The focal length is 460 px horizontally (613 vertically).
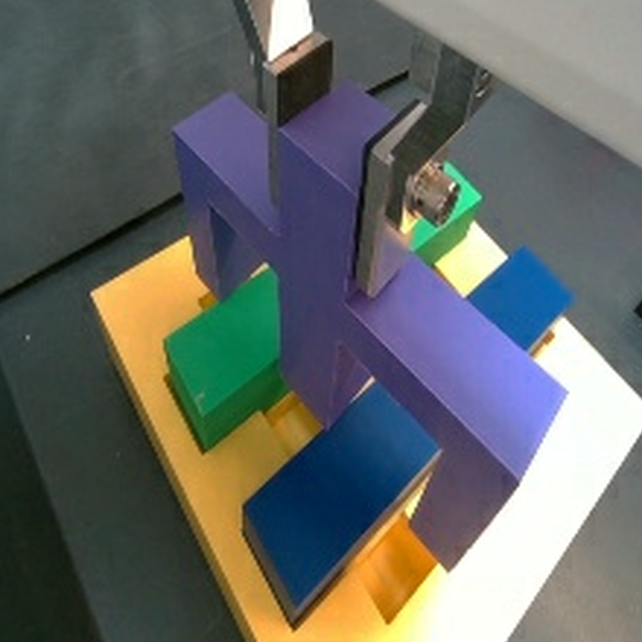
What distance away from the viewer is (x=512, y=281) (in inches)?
10.11

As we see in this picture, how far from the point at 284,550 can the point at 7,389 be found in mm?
206

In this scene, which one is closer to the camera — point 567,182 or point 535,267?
point 535,267

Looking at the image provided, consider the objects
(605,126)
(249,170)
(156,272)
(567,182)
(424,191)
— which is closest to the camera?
(605,126)

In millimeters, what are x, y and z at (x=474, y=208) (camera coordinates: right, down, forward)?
(95, -53, 287)

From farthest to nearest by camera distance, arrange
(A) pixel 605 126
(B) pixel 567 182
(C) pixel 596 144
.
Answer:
(C) pixel 596 144 → (B) pixel 567 182 → (A) pixel 605 126

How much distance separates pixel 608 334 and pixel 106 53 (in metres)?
0.41

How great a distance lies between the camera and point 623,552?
280 mm

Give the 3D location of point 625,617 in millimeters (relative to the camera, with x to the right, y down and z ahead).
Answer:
(173, 126, 264)

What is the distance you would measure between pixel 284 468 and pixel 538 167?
37.8 centimetres

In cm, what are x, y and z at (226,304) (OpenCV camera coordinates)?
(-4.7, -0.6, 22.4)

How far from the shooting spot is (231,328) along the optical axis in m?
0.22

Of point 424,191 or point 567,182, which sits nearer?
point 424,191

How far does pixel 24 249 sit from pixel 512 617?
330 millimetres

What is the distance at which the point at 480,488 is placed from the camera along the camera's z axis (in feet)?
0.44

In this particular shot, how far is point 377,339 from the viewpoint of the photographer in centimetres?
14.1

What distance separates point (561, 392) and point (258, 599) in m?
0.13

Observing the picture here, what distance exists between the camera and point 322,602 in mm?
195

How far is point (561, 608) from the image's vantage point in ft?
0.85

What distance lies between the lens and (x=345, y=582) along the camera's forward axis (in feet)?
0.66

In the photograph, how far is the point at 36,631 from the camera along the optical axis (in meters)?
0.19

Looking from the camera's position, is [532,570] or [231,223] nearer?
[231,223]

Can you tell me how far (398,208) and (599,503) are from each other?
0.26 metres
